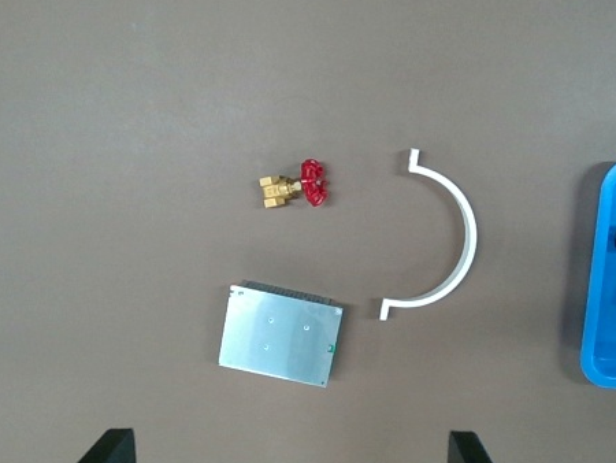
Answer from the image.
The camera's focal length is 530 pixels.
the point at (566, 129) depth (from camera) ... 59 cm
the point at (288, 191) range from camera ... 60 cm
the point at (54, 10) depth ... 63 cm
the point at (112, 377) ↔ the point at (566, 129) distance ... 62 cm
